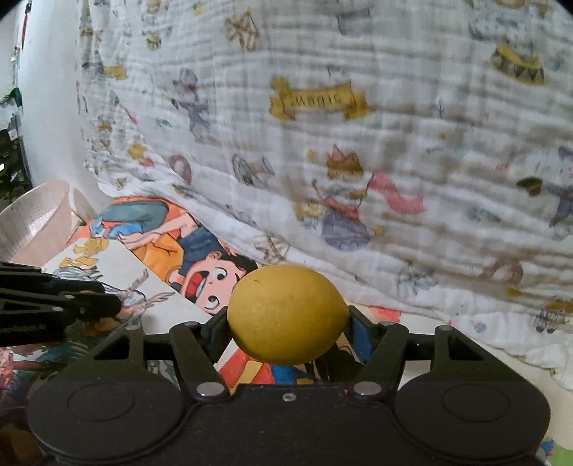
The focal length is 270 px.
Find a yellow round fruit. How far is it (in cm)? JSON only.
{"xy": [287, 314], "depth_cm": 10.8}
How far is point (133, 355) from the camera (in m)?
0.06
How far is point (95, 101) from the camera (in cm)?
31.5
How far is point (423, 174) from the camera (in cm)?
15.0
